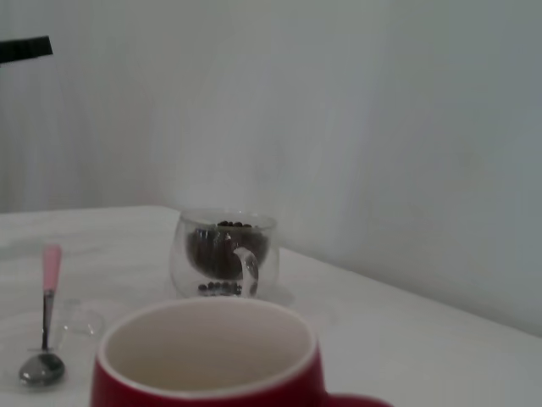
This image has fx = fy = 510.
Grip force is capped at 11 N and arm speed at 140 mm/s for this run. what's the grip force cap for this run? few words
11 N
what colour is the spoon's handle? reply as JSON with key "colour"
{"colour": "pink"}
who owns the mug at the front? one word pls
Unknown
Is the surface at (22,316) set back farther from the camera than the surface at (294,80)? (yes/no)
No.
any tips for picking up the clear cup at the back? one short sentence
Grip it gently and keep it upright so the dark contents don't spill.
